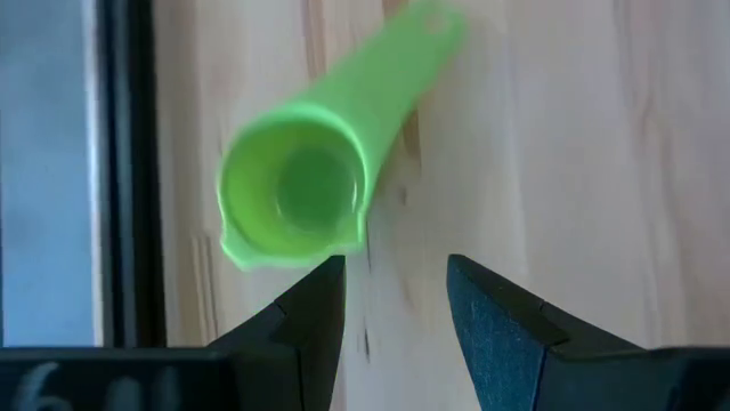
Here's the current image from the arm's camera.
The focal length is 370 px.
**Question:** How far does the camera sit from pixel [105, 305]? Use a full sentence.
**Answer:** The camera is separated from pixel [105, 305] by 18.7 centimeters.

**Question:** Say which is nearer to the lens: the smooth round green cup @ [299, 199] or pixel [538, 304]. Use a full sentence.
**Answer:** Between the smooth round green cup @ [299, 199] and pixel [538, 304], the one more in the foreground is pixel [538, 304].

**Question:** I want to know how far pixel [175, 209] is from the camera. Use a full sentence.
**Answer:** In this image, the depth of pixel [175, 209] is roughly 19.7 centimeters.

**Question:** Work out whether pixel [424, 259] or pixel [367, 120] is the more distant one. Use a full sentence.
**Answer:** Seen from the camera, of pixel [424, 259] and pixel [367, 120] the further one is pixel [424, 259].

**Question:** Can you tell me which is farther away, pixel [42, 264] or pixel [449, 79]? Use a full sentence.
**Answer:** Ranking pixel [42, 264] and pixel [449, 79] by depth, the farther comes out as pixel [42, 264].

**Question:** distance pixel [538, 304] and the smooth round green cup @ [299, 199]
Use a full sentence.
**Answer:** Measured in 3D, the distance from pixel [538, 304] to the smooth round green cup @ [299, 199] is 11.3 centimeters.

